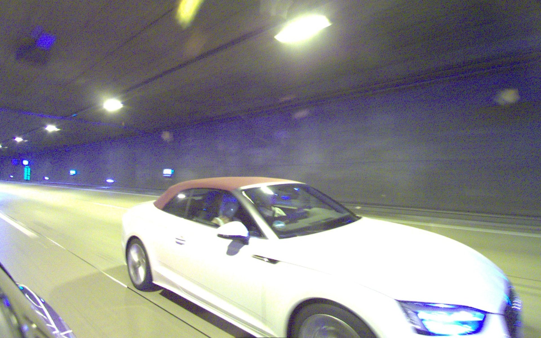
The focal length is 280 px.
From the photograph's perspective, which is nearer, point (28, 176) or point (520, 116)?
point (520, 116)

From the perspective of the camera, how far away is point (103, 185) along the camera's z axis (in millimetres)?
26531

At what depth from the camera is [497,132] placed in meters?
7.94

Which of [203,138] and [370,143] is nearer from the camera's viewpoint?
[370,143]

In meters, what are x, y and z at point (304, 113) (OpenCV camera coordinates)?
(1.66, -2.34, 12.33)

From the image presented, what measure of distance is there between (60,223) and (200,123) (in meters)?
9.94

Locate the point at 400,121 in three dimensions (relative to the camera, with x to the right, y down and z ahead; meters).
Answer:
(4.61, -1.56, 9.68)

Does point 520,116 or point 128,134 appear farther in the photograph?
point 128,134

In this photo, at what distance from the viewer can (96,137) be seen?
25.7 metres

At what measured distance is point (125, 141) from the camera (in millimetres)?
23832

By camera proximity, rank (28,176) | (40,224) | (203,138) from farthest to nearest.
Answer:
1. (28,176)
2. (203,138)
3. (40,224)

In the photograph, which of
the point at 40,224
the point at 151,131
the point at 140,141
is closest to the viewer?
the point at 40,224

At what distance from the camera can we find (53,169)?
36706 millimetres

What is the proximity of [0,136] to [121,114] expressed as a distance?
18957mm

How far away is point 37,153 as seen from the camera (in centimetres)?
4141

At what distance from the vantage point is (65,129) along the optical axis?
21.9 m

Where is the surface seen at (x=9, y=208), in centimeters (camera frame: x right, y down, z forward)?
(-1100, 170, 1205)

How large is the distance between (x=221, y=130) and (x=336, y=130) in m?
7.15

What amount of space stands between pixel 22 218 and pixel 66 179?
2841cm

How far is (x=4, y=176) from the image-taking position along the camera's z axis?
53570 millimetres

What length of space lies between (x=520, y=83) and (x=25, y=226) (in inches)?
558

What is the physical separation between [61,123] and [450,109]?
903 inches

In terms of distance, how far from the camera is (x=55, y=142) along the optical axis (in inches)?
1203
